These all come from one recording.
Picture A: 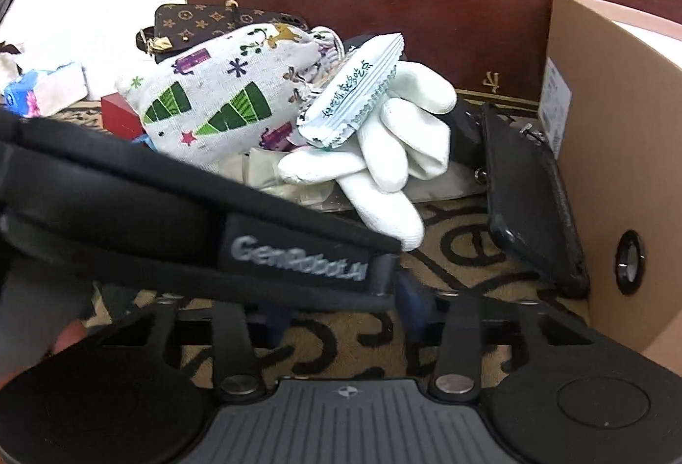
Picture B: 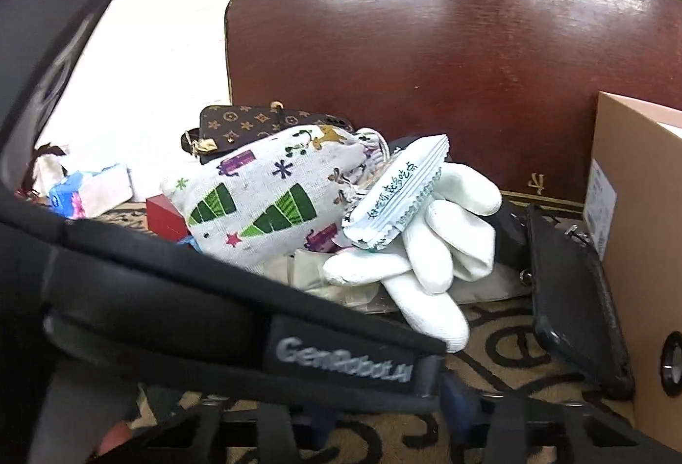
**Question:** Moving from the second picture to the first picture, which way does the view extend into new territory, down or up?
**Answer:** Down.

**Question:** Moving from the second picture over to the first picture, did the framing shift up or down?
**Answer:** Down.

